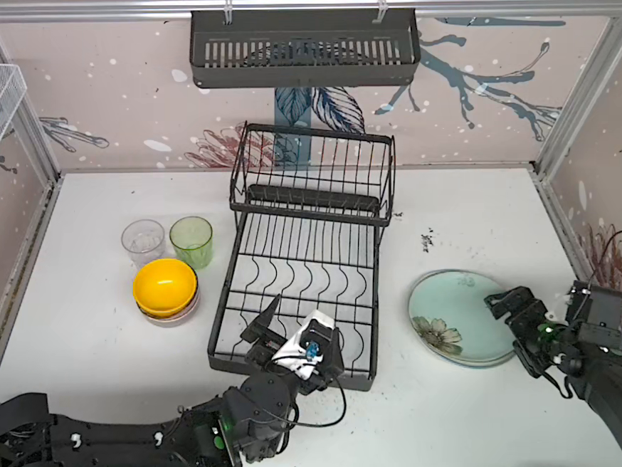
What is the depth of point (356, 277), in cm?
101.5
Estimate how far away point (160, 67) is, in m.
1.066
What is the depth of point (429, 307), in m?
0.962
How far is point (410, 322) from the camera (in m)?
0.935
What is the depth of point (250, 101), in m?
1.144
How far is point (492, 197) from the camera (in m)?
1.199
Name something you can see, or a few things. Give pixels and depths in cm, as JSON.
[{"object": "clear glass tumbler", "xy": [142, 240], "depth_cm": 106.8}, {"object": "lilac ceramic bowl", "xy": [186, 312], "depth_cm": 91.4}, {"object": "green glass tumbler", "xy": [191, 238], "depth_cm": 105.8}]
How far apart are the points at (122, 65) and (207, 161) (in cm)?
30.5
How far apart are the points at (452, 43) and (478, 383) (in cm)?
65.2
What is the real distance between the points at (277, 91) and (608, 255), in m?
0.756
